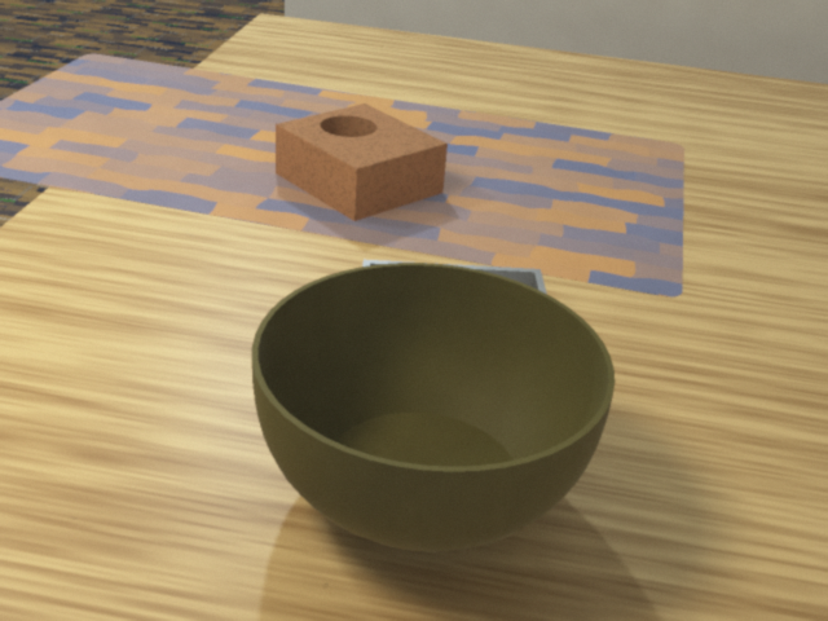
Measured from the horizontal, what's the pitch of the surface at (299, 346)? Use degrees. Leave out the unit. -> 79
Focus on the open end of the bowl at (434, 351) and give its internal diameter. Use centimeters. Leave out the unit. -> 13.9
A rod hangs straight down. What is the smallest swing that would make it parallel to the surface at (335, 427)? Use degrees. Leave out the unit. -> 47
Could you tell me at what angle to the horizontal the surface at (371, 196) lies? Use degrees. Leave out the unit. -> 90
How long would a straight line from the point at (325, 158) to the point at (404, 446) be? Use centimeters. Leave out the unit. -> 26.5
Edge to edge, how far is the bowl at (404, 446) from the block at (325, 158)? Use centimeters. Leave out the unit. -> 18.3
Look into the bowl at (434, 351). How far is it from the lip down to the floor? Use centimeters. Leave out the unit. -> 6.4
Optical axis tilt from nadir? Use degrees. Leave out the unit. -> 58
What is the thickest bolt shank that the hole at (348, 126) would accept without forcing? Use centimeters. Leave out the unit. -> 4.0
